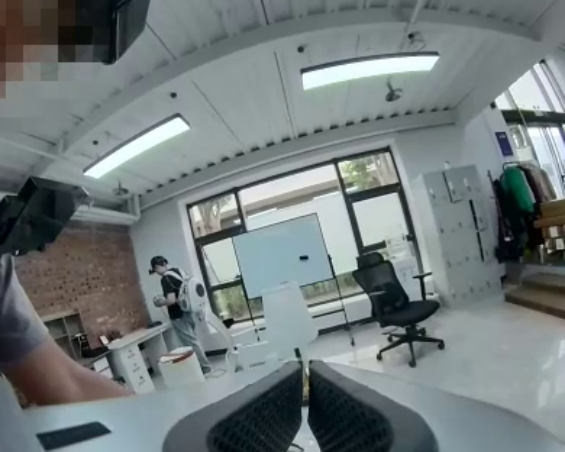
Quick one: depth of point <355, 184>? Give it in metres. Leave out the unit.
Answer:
3.38
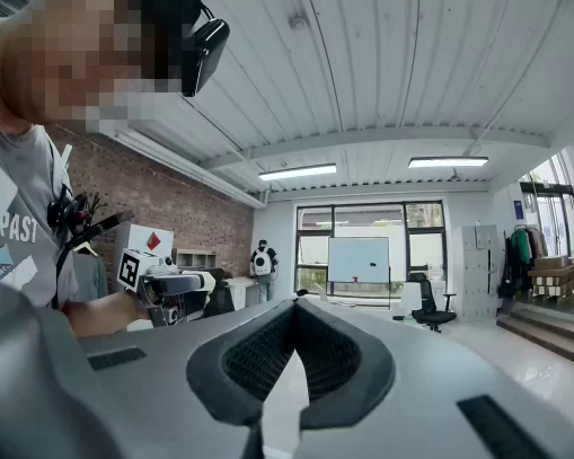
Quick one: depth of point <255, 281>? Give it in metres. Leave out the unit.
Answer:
3.72
